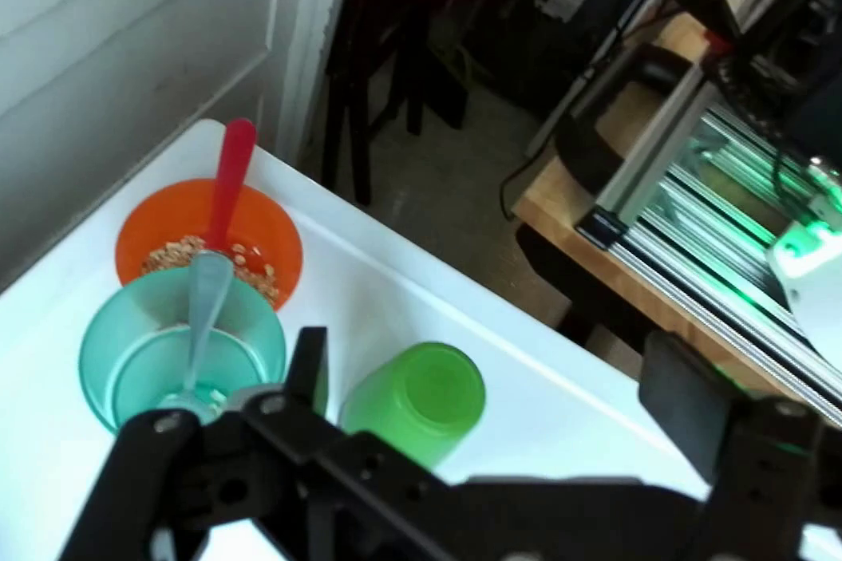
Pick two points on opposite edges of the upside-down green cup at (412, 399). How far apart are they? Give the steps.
Real size: about 6.0 cm
Endpoints: (378, 367), (459, 442)
Apparent size = sqrt((459 - 378)^2 + (442 - 367)^2) = 110 px
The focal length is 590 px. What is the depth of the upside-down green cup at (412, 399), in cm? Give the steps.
Depth = focal length * real size / apparent size = 590 * 6.0 / 110 = 32.2 cm
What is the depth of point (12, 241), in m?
0.716
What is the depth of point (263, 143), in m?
1.294
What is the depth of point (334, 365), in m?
0.418
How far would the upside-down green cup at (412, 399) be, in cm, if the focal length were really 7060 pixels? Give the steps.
Depth = focal length * real size / apparent size = 7060 * 6.0 / 110 = 385.1 cm
